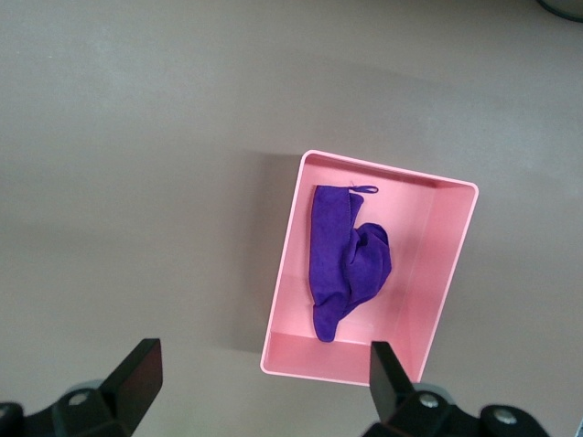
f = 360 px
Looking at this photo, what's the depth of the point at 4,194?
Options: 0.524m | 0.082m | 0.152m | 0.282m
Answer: 0.524m
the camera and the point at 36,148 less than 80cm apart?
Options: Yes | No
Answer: Yes
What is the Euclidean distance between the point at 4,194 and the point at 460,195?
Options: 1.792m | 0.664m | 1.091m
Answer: 0.664m
